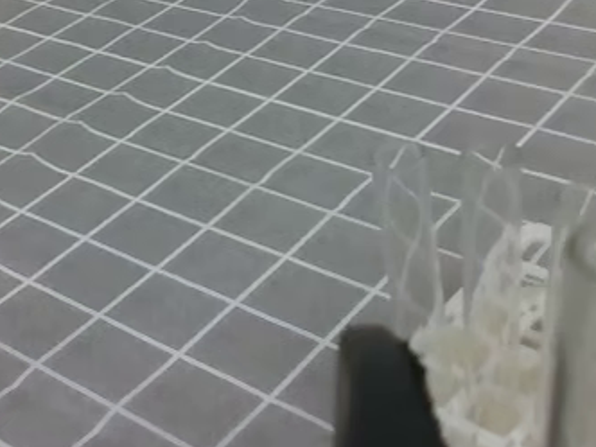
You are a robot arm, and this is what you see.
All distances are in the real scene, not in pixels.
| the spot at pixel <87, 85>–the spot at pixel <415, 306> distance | 28cm |
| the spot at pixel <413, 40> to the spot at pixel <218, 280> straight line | 24cm |
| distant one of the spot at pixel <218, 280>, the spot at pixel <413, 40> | The spot at pixel <413, 40> |
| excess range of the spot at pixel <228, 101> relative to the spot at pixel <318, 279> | 13cm |
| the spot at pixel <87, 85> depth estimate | 64cm |
